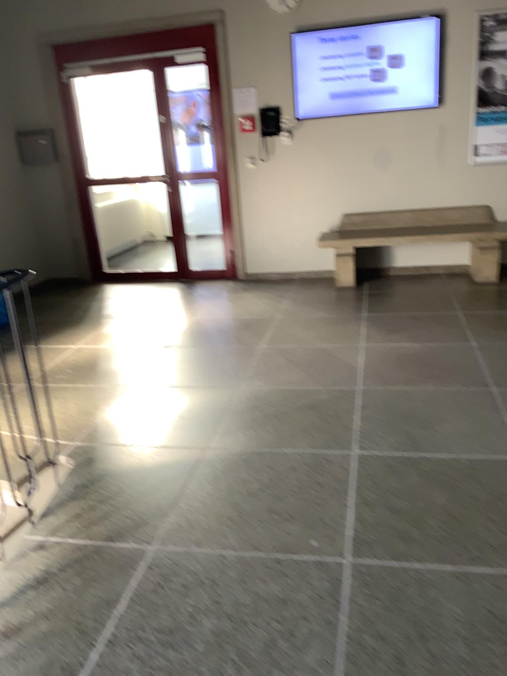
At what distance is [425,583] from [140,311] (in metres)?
3.65

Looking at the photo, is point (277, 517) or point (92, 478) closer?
point (277, 517)

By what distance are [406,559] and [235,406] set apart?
54.8 inches

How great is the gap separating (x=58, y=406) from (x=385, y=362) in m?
1.95

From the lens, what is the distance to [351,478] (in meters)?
2.31

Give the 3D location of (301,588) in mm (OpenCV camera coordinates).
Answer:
(146, 795, 1763)

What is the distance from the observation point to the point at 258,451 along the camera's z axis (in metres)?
2.59

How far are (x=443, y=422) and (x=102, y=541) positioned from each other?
5.32 feet

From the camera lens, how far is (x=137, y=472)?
249 cm

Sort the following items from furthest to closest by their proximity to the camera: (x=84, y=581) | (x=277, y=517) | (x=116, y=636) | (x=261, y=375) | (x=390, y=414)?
(x=261, y=375) → (x=390, y=414) → (x=277, y=517) → (x=84, y=581) → (x=116, y=636)

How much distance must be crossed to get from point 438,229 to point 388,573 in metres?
3.72

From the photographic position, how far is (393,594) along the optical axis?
67.2 inches

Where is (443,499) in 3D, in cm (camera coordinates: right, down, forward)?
(72, 62, 212)

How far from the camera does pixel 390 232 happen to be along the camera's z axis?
497cm

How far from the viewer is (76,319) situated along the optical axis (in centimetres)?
481

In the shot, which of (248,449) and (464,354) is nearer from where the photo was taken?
(248,449)

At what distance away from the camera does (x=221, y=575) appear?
1852 millimetres

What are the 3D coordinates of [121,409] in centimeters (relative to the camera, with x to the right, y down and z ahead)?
(-74, 41, 310)

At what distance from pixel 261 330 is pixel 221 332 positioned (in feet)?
0.98

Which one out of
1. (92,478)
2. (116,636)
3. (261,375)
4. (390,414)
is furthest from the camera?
(261,375)

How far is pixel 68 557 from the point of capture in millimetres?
1996

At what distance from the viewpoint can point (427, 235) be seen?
492 centimetres

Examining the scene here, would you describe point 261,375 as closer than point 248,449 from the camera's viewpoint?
No
